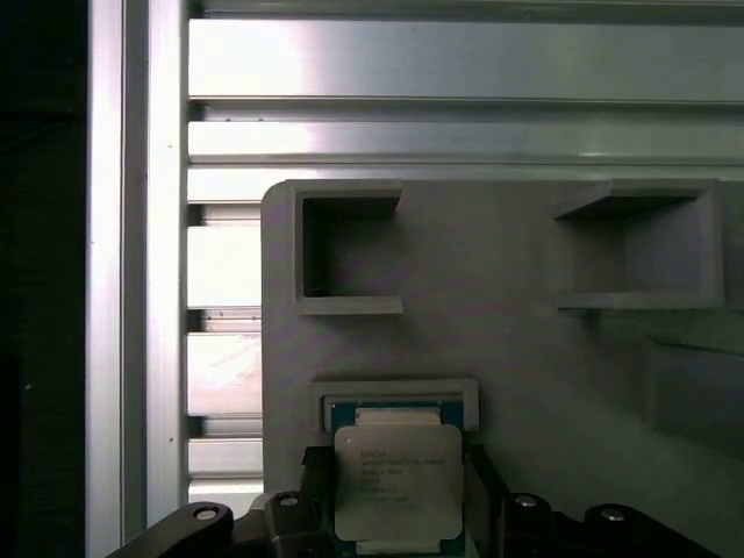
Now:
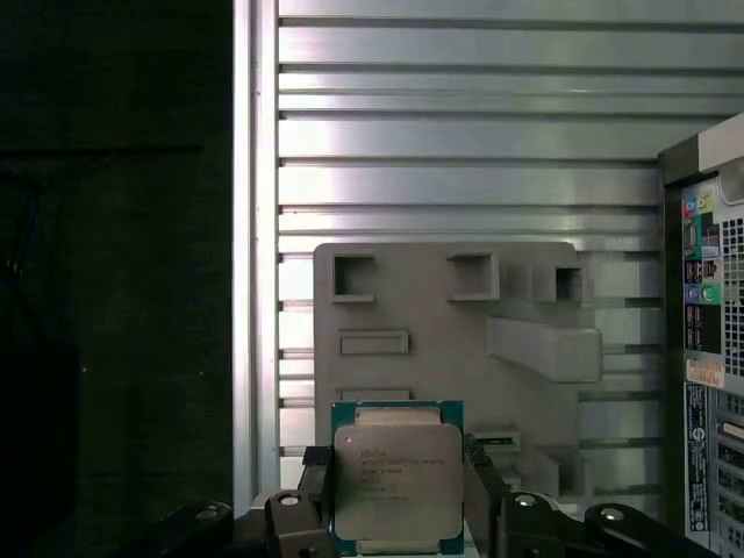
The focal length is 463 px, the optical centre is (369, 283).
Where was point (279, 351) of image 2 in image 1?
[189, 418]
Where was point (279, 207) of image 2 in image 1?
[192, 106]
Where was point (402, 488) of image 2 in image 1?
moved
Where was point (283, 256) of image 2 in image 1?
[197, 211]
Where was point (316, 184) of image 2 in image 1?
[271, 58]
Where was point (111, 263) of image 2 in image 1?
[61, 257]
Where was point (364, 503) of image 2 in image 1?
moved
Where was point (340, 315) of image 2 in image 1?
[319, 341]
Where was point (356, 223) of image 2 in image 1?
[356, 142]
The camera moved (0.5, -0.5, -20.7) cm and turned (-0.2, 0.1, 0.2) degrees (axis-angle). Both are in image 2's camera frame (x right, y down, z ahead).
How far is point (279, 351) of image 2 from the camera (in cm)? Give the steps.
Match in image 1: (189, 418)
Lens distortion: small
Corrected for the turn = (189, 418) rotated by (0.2, -0.1, -0.2) degrees = (189, 417)
Shift in x = 189 − 279 = -90 px
Pixels from centre = 189 − 369 = -180 px
Depth = (focal length × move right − pixels from centre × move ahead) / shift = (463 × 0.5 − (-180) × (-20.7)) / (-90) = (231.5 − 3726) / (-90) = -3494.5 / (-90) = 38.8 cm
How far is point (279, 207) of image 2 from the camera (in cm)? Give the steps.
Match in image 1: (192, 106)
Lens distortion: small
Corrected for the turn = (192, 106) rotated by (0.2, -0.1, -0.2) degrees = (190, 105)
Shift in y = 105 − 207 = -102 px
Pixels from centre = 105 − 283 = -178 px
Depth = (focal length × move down − pixels from centre × move ahead) / shift = (463 × (-0.5) − (-178) × (-20.7)) / (-102) = (-231.5 − 3684.6) / (-102) = -3916.1 / (-102) = 38.4 cm
